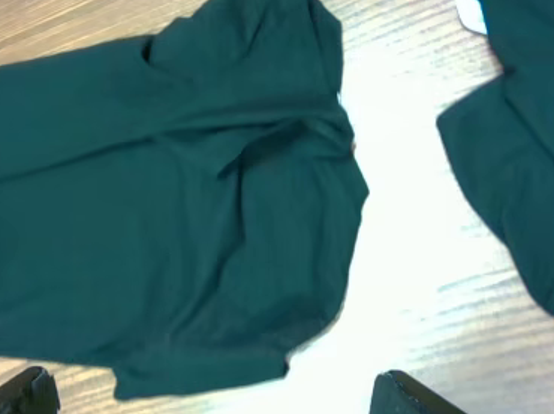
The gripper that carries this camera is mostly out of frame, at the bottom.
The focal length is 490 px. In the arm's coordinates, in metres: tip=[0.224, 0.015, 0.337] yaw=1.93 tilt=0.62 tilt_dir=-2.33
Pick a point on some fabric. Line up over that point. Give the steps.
Fabric: pixel (119, 189)
Going straight down, the gripper lands at: (331, 303)
Error right in the picture ≈ -0.215 m
Error up in the picture ≈ 0.113 m
Picture right, in the arm's axes = (cos(yaw), sin(yaw)) = (cos(1.93), sin(1.93)) = (-0.352, 0.936)
Picture up, in the arm's axes = (-sin(yaw), cos(yaw)) = (-0.936, -0.352)
Move = error right × picture right + error up × picture up = -0.215 × (-0.352, 0.936) + 0.113 × (-0.936, -0.352) = (-0.030, -0.241) m
New position = tip + move = (0.224, 0.015) + (-0.030, -0.241) = (0.194, -0.226) m
Distance to move = √((-0.030)² + (-0.241)²) = 0.243 m
Lined up to begin with (within 0.02 m)? 0.243 ≥ 0.02, so no
